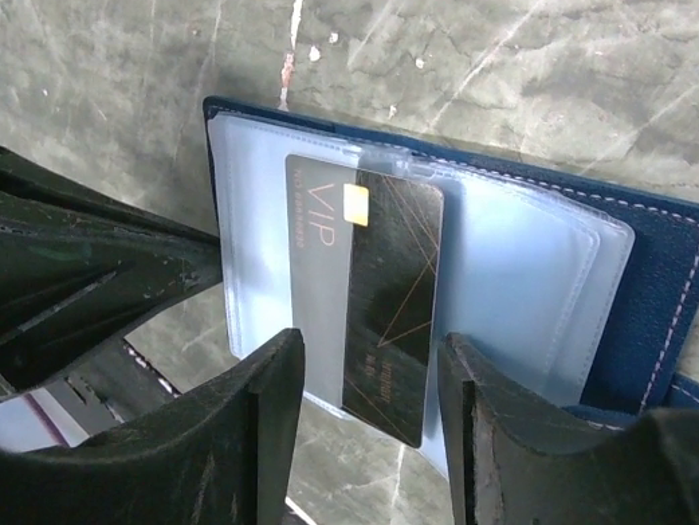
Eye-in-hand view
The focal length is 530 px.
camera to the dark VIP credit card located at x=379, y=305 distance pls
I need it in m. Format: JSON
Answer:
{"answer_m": 0.153}
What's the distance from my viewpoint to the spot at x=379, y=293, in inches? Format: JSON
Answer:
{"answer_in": 6.0}
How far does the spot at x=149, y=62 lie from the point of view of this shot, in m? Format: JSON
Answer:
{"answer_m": 0.206}
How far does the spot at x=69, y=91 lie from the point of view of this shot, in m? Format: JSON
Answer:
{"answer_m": 0.252}
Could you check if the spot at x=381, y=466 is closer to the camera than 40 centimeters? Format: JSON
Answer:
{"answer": true}
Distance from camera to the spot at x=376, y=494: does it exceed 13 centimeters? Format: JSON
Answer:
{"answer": true}
